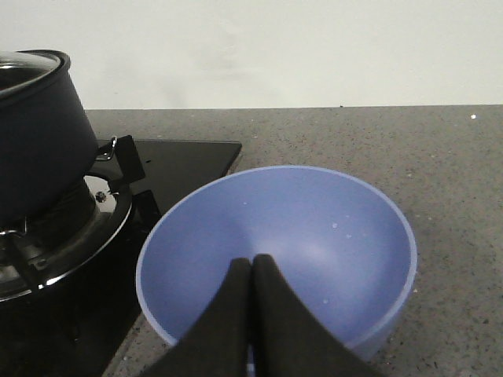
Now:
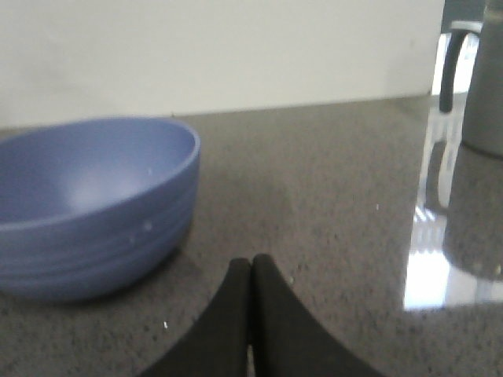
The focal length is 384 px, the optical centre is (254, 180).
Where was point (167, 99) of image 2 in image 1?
[338, 91]
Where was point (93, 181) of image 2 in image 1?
[274, 222]
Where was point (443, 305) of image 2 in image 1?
out of view
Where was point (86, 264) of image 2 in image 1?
out of view
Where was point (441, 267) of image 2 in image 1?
out of view
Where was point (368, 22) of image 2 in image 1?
out of view
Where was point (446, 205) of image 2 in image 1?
out of view
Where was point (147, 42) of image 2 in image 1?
[324, 29]
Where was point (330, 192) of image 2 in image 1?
out of view
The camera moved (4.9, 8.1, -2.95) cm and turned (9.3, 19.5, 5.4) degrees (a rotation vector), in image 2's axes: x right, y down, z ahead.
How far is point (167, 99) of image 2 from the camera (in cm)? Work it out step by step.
Same point in image 1: (338, 91)
Lens distortion: small
Corrected for the turn = (338, 91) rotated by (-9.3, -19.5, -5.4) degrees = (200, 155)
Disparity in y = 155 - 99 = 56 px
Pixels from centre = 155 - 180 = -25 px
Depth = (focal length * move down - pixels from centre * move ahead) / disparity = (384 * 8.1 - (-25) * (-2.95)) / 56 = (3110.4 - 73.75) / 56 = 3036.65 / 56 = 54.2 cm
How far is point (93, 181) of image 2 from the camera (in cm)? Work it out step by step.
Same point in image 1: (274, 222)
Lens distortion: small
Corrected for the turn = (274, 222) rotated by (-9.3, -19.5, -5.4) degrees = (146, 295)
Disparity in y = 295 - 181 = 114 px
Pixels from centre = 295 - 180 = 115 px
Depth = (focal length * move down - pixels from centre * move ahead) / disparity = (384 * 8.1 - 115 * (-2.95)) / 114 = (3110.4 - (-339.25)) / 114 = 3449.65 / 114 = 30.3 cm
